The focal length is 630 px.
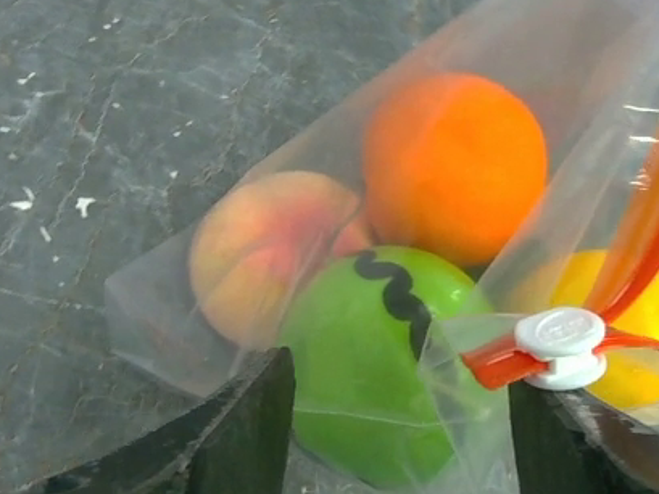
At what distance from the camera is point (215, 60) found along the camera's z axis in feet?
1.252

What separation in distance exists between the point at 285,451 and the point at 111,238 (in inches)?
7.69

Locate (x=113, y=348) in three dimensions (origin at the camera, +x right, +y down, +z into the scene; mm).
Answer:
(-91, 44, 278)

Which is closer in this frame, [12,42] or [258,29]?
[12,42]

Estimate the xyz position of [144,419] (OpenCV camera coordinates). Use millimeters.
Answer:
(-76, 71, 267)

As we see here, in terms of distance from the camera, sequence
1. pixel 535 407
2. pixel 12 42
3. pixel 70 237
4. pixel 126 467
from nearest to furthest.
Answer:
pixel 126 467
pixel 535 407
pixel 70 237
pixel 12 42

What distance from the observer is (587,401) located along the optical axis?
0.101m

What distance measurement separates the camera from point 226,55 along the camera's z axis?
1.267 feet

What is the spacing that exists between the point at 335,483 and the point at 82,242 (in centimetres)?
15.7

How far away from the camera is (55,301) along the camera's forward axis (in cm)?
28.1

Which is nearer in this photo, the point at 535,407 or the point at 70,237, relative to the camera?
the point at 535,407

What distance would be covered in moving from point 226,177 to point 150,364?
110 mm

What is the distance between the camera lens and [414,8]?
47.7cm

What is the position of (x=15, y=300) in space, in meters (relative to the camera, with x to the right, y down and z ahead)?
(-0.129, 0.022, 0.276)

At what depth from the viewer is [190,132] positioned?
1.147 feet

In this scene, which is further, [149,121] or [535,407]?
[149,121]

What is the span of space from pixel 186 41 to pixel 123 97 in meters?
0.060

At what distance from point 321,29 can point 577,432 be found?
38.4 cm

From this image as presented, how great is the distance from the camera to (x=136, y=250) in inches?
12.00

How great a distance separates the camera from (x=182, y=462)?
8.3cm

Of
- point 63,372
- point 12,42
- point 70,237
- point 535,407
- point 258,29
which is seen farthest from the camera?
point 258,29

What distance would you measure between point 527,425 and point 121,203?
0.809 feet

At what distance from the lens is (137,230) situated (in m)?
0.310
